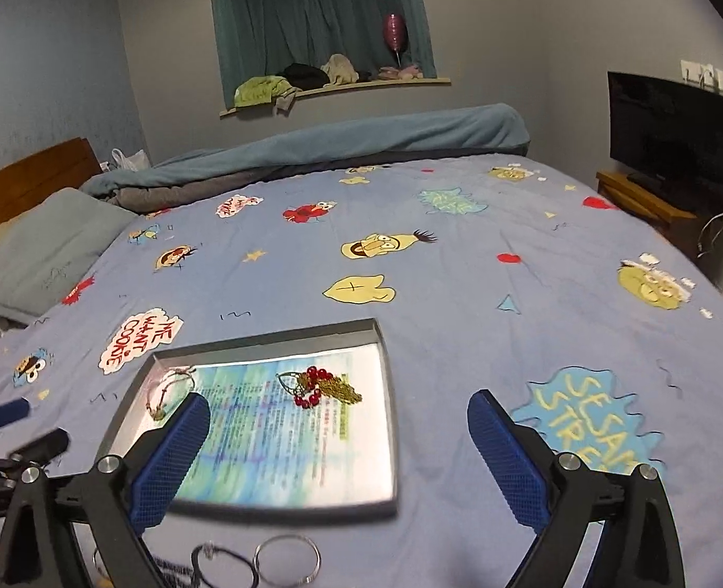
In the real scene, the sill @ x=357, y=86 and the bed @ x=445, y=299 are separated by 80.6 inches, point to point.
Along the camera's viewing axis, the bed @ x=445, y=299 is 15.6 inches out.
The rolled blue-grey duvet @ x=366, y=131 appears at a camera distance of 41.3 inches.
The image puts the sill @ x=357, y=86 at a depth of 73.6 inches.
The distance between the lens and the spot at x=371, y=136 is 41.1 inches.
Seen from the camera, of the spot at x=167, y=142 and the spot at x=316, y=499 the further one is the spot at x=167, y=142.
